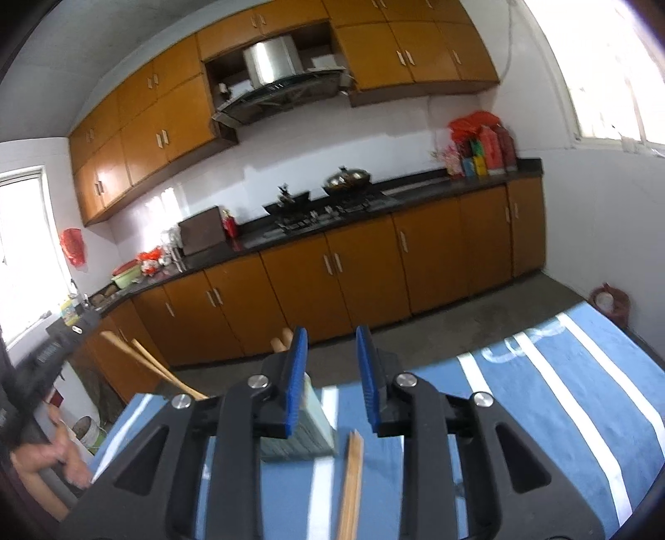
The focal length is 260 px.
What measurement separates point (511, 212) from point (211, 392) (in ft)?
7.43

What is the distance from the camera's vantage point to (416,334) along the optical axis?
1.45 metres

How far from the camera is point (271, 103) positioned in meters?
1.37

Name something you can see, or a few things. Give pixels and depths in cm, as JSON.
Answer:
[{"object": "holder", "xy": [310, 424], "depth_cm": 27.4}]

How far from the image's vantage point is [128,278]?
169.1cm

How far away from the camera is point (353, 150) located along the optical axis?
1.73 metres

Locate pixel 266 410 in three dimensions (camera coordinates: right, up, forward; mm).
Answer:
(-20, -44, 70)

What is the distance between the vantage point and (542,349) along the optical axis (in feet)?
1.13

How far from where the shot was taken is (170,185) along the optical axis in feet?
5.81

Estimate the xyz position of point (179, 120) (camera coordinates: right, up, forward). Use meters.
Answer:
(-1.017, 1.009, 1.266)

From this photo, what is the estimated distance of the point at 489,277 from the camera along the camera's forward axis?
1469mm

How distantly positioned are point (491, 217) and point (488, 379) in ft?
4.32

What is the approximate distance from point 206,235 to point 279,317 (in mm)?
940

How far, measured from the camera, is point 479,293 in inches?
62.27

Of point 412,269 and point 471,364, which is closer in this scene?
point 471,364

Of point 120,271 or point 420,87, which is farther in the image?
point 120,271

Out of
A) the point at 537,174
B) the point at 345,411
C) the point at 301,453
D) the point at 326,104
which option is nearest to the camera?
the point at 301,453

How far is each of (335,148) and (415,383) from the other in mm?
1894
